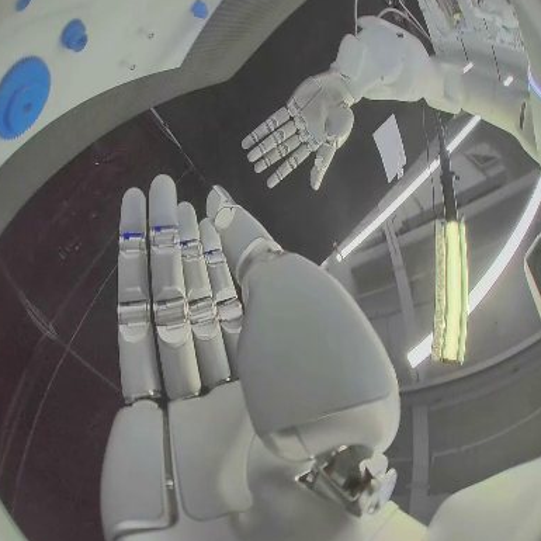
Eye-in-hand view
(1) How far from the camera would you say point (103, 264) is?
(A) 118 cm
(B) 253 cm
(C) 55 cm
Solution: (C)
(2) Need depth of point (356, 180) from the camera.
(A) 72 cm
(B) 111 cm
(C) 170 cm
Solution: (B)
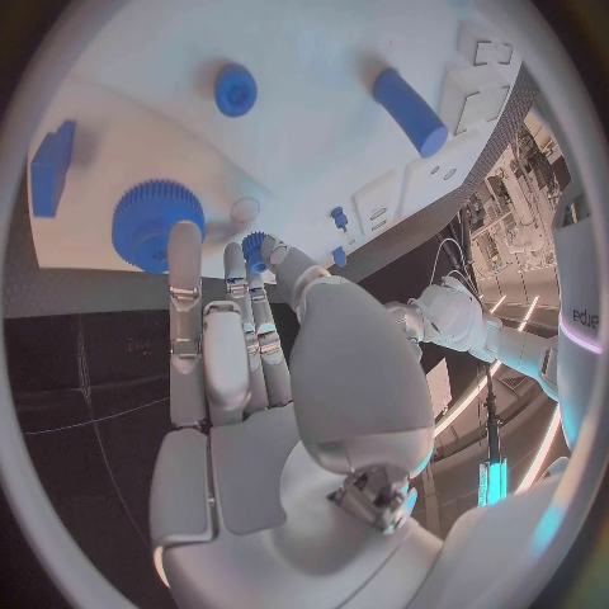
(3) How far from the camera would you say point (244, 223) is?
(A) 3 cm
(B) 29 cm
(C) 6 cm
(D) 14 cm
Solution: (D)
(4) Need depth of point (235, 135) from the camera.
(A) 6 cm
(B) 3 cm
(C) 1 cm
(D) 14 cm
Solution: (A)
